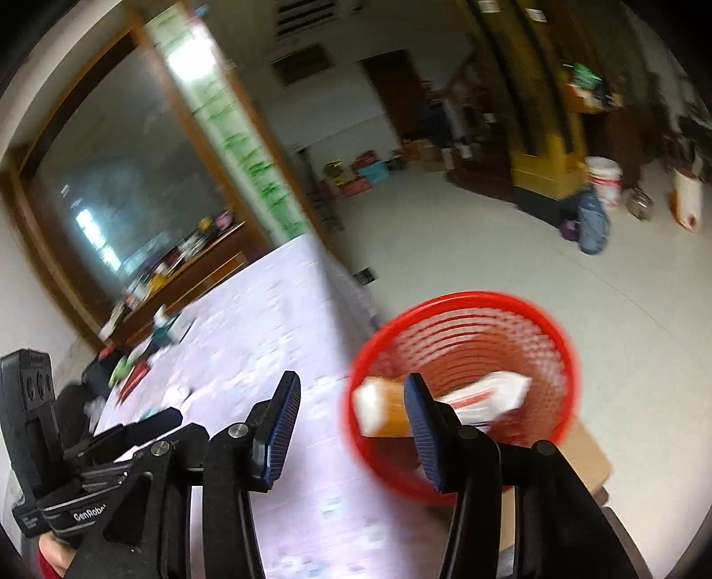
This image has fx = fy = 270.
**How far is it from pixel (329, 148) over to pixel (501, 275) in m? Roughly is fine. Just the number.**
3.7

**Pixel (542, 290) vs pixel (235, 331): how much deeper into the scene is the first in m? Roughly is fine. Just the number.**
0.6

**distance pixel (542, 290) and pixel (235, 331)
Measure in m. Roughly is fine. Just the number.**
1.4

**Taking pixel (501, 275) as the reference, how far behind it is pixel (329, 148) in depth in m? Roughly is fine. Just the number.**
2.6

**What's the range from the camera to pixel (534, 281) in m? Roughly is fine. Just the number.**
1.2

